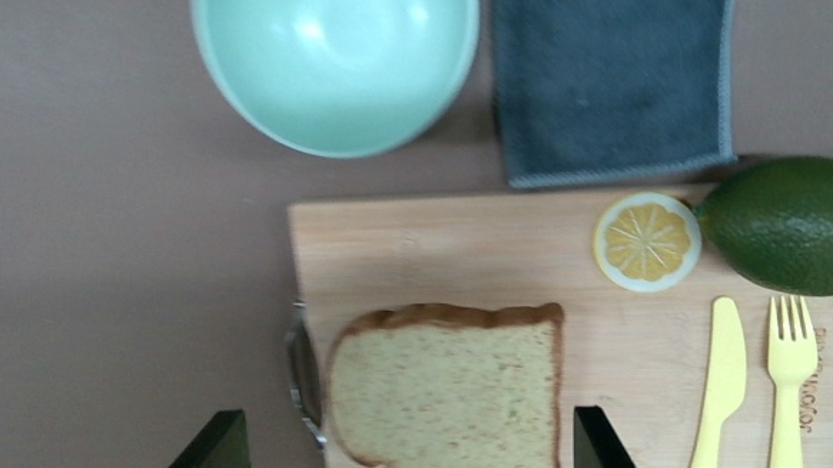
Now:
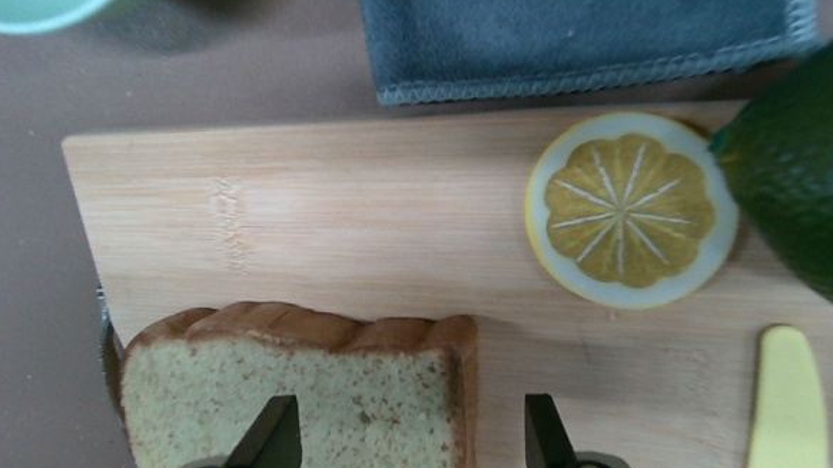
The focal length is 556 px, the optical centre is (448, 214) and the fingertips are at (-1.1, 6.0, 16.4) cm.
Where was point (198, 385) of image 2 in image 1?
[389, 358]
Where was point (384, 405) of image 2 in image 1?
[513, 357]
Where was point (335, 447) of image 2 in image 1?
[479, 387]
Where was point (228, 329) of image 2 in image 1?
[415, 320]
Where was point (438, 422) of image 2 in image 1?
[546, 364]
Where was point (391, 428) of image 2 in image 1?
[517, 371]
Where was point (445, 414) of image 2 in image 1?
[550, 358]
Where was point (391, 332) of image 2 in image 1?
[517, 314]
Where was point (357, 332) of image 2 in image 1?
[495, 316]
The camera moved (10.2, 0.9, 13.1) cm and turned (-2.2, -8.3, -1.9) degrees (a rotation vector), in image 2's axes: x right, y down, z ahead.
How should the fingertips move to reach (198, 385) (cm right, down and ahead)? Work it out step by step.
Match in image 1: (389, 358)
Lens distortion: small
Without the rotation = (389, 358) rotated by (2.2, 8.3, 1.9) degrees = (466, 334)
Disparity in x = 466 - 198 = 268 px
Pixels from centre = 466 - 448 = 18 px
Depth = (focal length * move right - pixels from centre * move ahead) / disparity = (556 * 10.2 - 18 * 13.1) / 268 = (5671.2 - 235.8) / 268 = 5435.4 / 268 = 20.3 cm
Right of the camera = (x - centre x) * depth / focal length = (198 - 448) * 20.3 / 556 = -9.1 cm
Down from the camera = (y - centre y) * depth / focal length = (385 - 214) * 20.3 / 556 = 6.2 cm
Offset = (right, down, depth) - fingertips = (-9.1, 6.2, 20.3) - (-1.1, 6.0, 16.4) = (-8.0, 0.2, 3.9) cm
Between the fingers? no
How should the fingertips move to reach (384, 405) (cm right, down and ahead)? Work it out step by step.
Match in image 1: (513, 357)
Lens distortion: small
Without the rotation = (513, 357) rotated by (2.2, 8.3, 1.9) degrees = (591, 341)
Disparity in x = 591 - 384 = 207 px
Pixels from centre = 591 - 448 = 143 px
Depth = (focal length * move right - pixels from centre * move ahead) / disparity = (556 * 10.2 - 143 * 13.1) / 207 = (5671.2 - 1873.3) / 207 = 3797.9 / 207 = 18.3 cm
Right of the camera = (x - centre x) * depth / focal length = (384 - 448) * 18.3 / 556 = -2.1 cm
Down from the camera = (y - centre y) * depth / focal length = (405 - 214) * 18.3 / 556 = 6.3 cm
Offset = (right, down, depth) - fingertips = (-2.1, 6.3, 18.3) - (-1.1, 6.0, 16.4) = (-1.0, 0.3, 1.9) cm
Between the fingers? no
